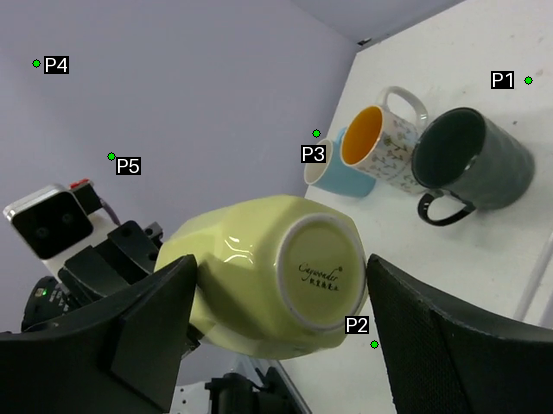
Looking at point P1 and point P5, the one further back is point P5.
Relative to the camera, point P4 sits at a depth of 62 centimeters.
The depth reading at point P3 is 84 centimeters.
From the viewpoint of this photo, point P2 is 47 centimeters away.
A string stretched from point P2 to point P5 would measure 61 centimeters.
